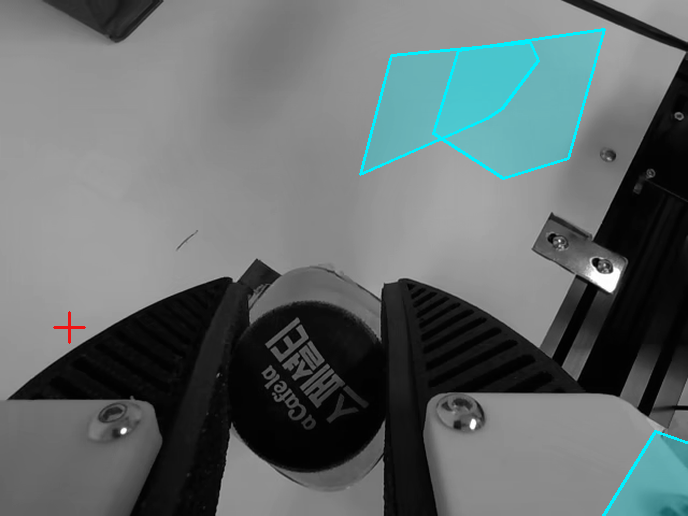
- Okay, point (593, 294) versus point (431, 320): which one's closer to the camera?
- point (431, 320)
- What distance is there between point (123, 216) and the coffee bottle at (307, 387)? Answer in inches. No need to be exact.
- approximately 12 inches
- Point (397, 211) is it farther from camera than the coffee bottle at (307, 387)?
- yes
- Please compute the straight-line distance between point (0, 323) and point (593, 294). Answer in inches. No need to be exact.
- approximately 18 inches
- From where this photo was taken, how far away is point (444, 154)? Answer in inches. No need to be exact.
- approximately 14 inches
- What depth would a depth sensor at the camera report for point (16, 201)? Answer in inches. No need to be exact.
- approximately 14 inches
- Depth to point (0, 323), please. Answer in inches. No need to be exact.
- approximately 13 inches
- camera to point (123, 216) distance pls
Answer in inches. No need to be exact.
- approximately 14 inches
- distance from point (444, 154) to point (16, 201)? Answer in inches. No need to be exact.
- approximately 14 inches
